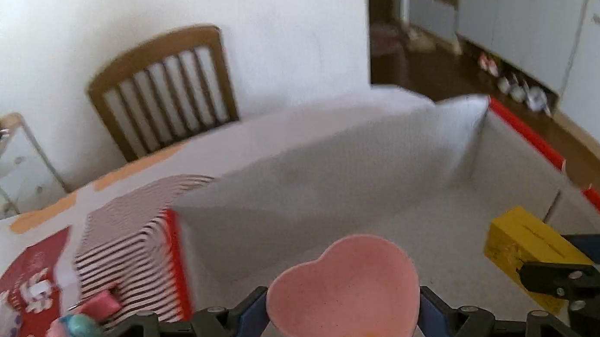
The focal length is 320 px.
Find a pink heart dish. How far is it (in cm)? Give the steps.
Pixel: (356, 298)
Edge pixels: (267, 296), (419, 291)
Size in the image = sqrt((419 - 267)^2 + (296 - 291)^2) = 152 px
Physical size: about 6.4 cm
Depth = focal length * physical size / size in the image = 320 * 6.4 / 152 = 13.5 cm
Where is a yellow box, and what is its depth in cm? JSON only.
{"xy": [517, 238], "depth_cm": 16.4}
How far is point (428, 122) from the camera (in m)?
0.243
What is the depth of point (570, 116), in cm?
146.1
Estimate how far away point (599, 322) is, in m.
0.082
